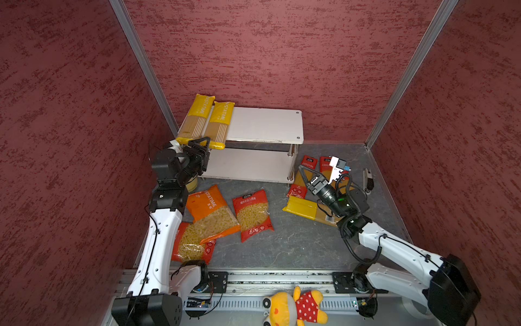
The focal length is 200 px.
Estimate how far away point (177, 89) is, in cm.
98.5
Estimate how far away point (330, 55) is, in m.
0.851
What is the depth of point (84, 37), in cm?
60.3
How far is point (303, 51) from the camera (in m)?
0.835
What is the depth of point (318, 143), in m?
1.248
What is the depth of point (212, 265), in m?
0.796
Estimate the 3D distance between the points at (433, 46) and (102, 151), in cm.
131.7
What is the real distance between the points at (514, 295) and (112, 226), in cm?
125.9
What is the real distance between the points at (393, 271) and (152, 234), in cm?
67.1
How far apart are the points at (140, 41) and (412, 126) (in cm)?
125.3
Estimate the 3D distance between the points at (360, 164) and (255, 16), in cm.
90.7
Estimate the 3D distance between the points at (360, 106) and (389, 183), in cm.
45.3
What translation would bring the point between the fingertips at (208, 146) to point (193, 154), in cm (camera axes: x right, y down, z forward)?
-1.6, 3.5, -10.0
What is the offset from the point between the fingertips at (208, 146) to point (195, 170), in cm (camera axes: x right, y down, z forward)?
-1.4, 8.4, -9.4
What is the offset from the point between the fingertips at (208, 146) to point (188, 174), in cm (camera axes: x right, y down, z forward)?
-2.4, 9.5, -11.8
